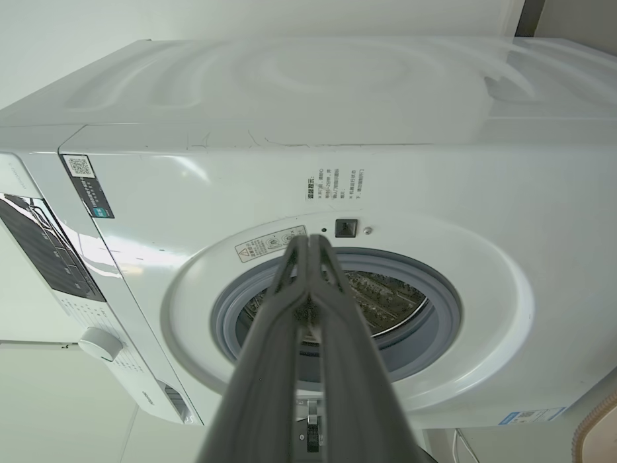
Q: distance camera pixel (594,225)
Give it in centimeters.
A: Roughly 31.2 cm
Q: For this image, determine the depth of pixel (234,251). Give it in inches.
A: Roughly 14.0 in
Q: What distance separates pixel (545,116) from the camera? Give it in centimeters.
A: Roughly 30.3 cm
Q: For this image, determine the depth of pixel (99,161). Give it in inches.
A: Roughly 10.4 in
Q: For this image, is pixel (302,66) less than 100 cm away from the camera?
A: Yep
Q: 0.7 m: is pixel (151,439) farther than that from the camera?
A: Yep
